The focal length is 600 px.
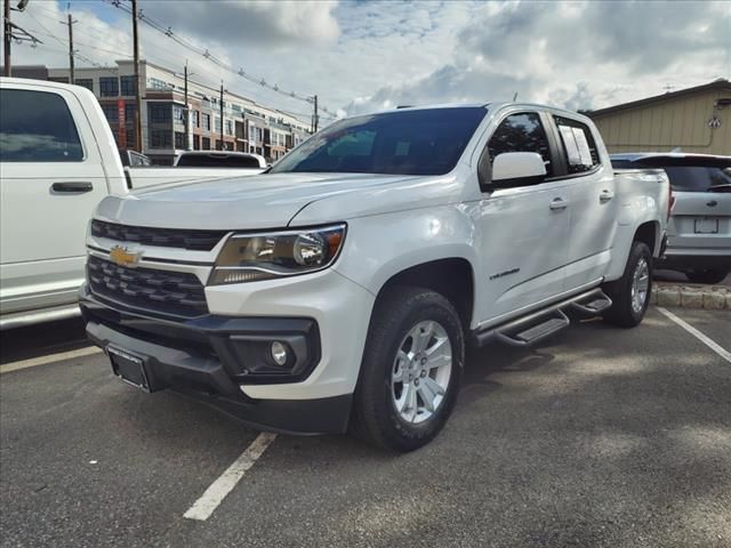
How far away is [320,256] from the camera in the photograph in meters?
2.50

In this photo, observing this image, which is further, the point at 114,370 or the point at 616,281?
the point at 616,281

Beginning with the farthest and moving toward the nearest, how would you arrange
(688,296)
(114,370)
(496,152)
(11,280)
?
(688,296)
(11,280)
(496,152)
(114,370)

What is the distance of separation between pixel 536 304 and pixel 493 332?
0.61m

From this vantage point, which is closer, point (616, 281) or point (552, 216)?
point (552, 216)

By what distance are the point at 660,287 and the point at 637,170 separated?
2129 millimetres

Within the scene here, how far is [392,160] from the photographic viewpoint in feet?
11.9

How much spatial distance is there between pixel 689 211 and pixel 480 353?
3.58 metres

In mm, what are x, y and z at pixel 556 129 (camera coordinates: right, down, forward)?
(1394, -1052, 4387)

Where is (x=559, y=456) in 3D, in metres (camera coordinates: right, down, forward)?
(0.97, 0.92, 3.03)

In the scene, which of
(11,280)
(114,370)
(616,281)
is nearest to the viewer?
(114,370)

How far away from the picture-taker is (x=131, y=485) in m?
2.78

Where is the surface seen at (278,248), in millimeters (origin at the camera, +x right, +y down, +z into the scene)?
(-361, -106, 2486)

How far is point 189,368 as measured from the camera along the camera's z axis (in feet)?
8.43

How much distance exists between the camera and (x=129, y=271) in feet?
9.45

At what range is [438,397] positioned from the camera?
319cm

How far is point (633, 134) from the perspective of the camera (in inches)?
719

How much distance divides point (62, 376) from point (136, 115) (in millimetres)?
33058

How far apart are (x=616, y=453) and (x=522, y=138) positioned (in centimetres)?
205

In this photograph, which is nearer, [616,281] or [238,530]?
[238,530]

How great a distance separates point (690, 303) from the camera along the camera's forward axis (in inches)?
257

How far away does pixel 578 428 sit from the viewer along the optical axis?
3.36m

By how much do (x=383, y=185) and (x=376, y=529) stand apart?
1.52 metres
